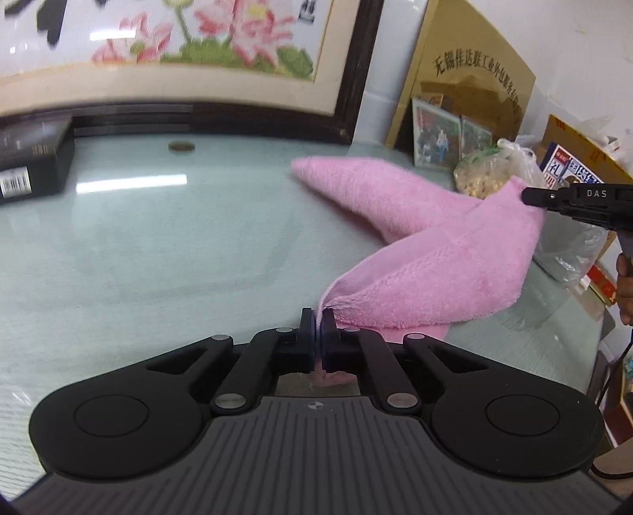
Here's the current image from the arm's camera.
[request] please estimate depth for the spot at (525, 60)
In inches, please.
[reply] 24.3 inches
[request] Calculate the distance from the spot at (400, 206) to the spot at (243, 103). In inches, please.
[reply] 10.1 inches
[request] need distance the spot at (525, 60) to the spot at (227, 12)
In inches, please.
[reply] 34.9 inches
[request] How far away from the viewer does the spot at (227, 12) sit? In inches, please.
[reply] 11.0 inches
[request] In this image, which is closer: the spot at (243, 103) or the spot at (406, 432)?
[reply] the spot at (406, 432)
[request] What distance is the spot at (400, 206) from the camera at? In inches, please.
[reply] 10.2 inches
